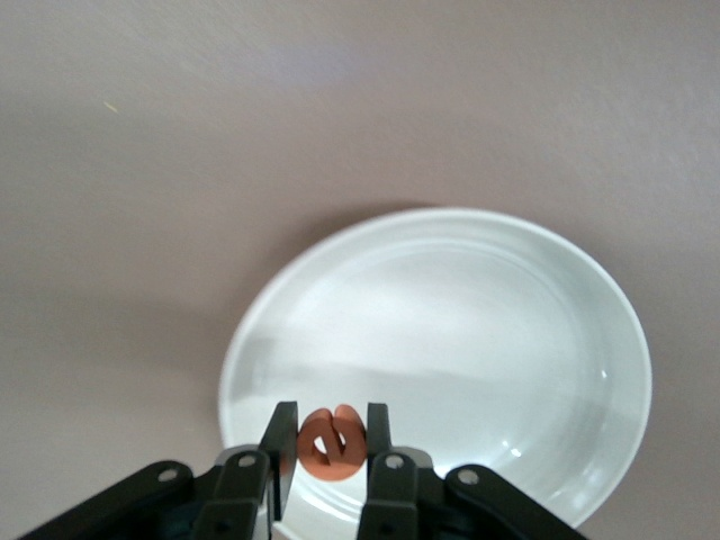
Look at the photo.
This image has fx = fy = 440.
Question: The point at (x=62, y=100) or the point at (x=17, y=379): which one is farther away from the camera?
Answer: point at (x=17, y=379)

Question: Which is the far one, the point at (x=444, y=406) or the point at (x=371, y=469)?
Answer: point at (x=444, y=406)

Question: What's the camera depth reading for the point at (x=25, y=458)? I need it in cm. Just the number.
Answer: 23.2

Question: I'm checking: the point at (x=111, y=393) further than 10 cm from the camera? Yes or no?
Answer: yes

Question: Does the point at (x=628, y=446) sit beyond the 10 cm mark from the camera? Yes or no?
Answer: yes

